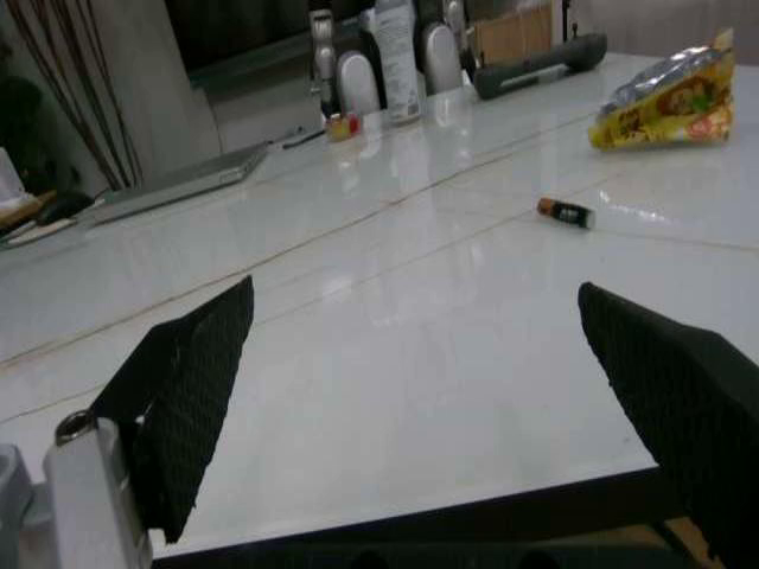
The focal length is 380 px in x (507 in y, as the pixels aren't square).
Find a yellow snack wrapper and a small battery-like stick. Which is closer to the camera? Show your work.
Yellow snack wrapper: at (664, 107), depth ≈ 33.5 cm
Small battery-like stick: at (563, 213), depth ≈ 27.4 cm
Compare the depths: 27.4 < 33.5
Closer to the camera: small battery-like stick
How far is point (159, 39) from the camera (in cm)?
224.2
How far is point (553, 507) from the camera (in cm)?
14.8
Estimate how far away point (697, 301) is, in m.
0.190
